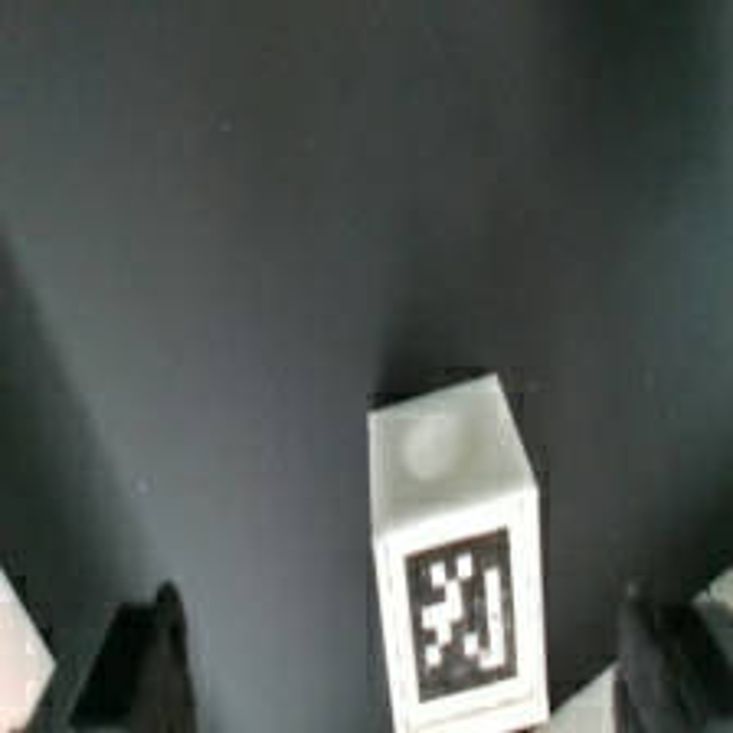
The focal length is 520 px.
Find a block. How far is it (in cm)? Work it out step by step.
Position in the image: (453, 499)
Edge pixels: (376, 559), (539, 552)
Apparent size = sqrt((539 - 376)^2 + (559 - 552)^2) = 163 px
Physical size: about 3.0 cm
Distance = focal length * physical size / apparent size = 520 * 3.0 / 163 = 9.6 cm
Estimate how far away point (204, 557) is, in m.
0.129
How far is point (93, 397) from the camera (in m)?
0.120
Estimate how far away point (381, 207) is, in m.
0.112
